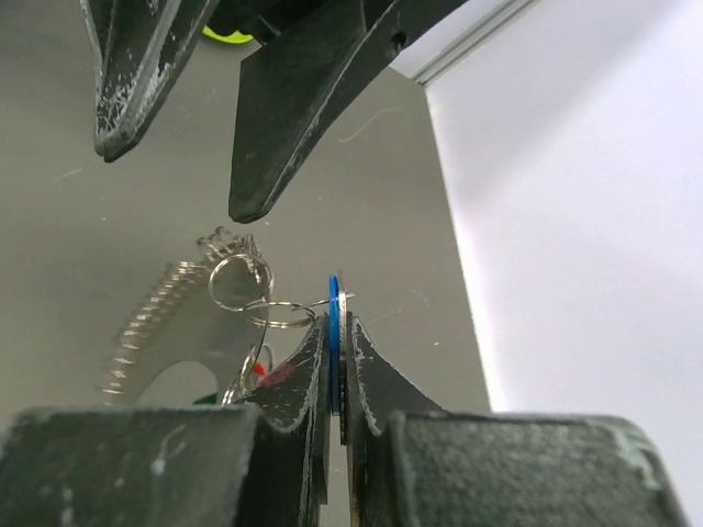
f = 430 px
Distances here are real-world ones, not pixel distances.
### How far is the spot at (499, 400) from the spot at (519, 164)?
424 mm

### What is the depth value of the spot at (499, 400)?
746 mm

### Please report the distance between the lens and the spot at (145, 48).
103 mm

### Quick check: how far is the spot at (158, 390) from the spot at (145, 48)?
364 mm

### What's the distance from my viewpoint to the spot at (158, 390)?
398 mm

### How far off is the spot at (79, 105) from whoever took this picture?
427 mm

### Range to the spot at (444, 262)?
779 mm

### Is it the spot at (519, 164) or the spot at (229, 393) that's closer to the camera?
The spot at (229, 393)

